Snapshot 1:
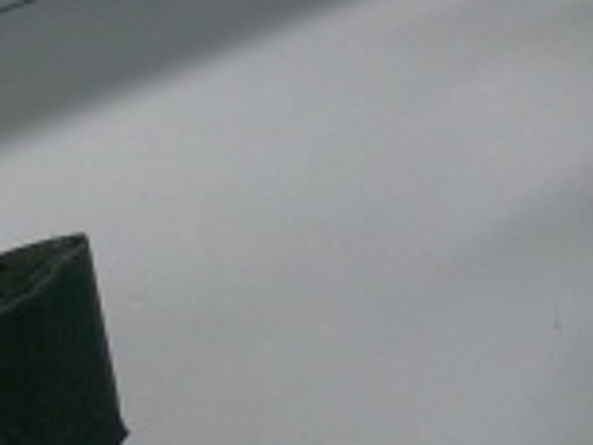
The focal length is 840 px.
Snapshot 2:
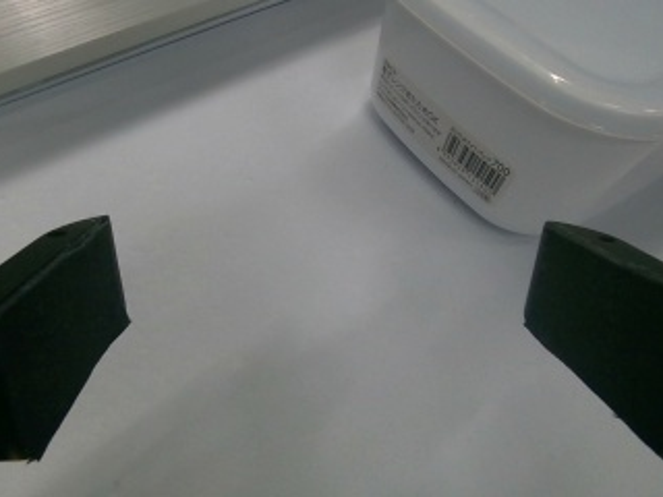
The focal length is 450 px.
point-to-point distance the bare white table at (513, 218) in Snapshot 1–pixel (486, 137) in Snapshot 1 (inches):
1.0
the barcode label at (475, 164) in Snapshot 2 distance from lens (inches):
6.4
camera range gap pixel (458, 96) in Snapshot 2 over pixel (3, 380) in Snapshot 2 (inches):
3.7
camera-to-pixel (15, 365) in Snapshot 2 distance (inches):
2.4
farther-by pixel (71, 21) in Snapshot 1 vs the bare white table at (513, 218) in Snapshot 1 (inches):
1.9
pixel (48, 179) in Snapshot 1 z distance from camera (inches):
7.5
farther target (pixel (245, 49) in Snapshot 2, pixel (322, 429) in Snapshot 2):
pixel (245, 49) in Snapshot 2
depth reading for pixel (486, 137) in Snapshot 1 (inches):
7.9
